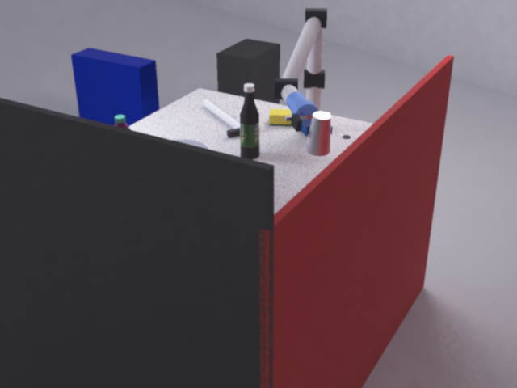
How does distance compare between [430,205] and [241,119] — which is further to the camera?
[430,205]

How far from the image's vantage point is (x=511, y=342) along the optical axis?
235.4cm

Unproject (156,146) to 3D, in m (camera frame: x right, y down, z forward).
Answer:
(-0.195, -0.090, 1.350)

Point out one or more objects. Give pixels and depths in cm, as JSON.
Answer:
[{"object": "bottle", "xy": [250, 125], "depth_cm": 213.3}, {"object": "hammer", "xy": [224, 118], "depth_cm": 242.9}]

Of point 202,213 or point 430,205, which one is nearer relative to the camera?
point 202,213

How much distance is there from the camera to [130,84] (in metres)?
3.691

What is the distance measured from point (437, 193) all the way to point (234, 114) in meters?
1.214

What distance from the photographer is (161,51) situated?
519.1 centimetres

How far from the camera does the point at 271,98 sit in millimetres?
3867

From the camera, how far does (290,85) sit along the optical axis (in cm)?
203.5

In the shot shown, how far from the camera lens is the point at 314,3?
5.382 metres

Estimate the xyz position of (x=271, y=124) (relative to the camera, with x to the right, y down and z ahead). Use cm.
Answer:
(4.3, -23.6, 241.5)

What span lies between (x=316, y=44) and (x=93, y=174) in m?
1.015

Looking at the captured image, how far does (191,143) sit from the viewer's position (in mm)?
2259

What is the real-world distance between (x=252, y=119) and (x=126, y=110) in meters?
1.812

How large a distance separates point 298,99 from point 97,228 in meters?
0.704

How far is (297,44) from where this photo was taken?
2139mm

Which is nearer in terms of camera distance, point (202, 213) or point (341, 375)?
point (202, 213)
